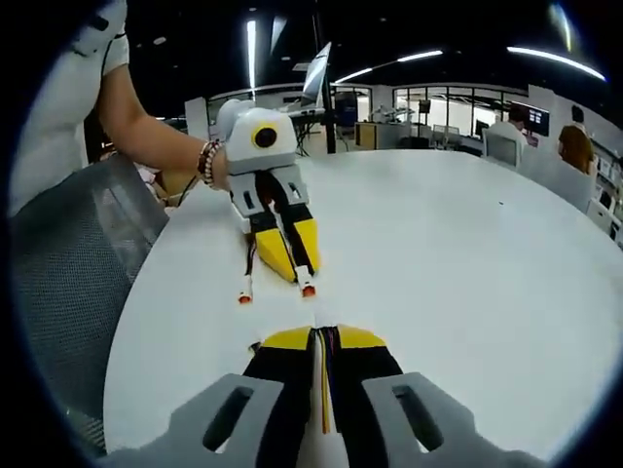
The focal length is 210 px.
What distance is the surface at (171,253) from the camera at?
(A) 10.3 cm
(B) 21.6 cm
(B) 21.6 cm
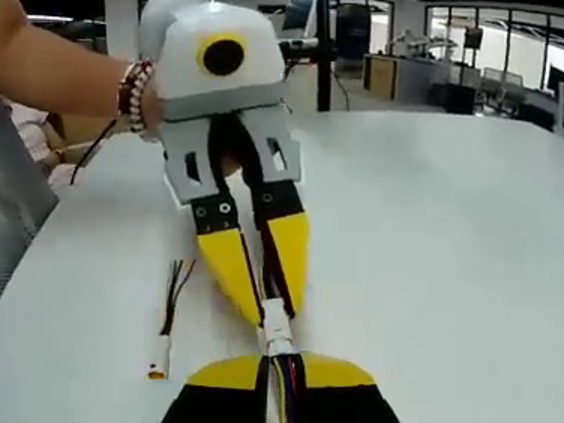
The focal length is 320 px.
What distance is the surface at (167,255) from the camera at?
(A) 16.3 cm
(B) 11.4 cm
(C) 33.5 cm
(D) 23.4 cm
(D) 23.4 cm
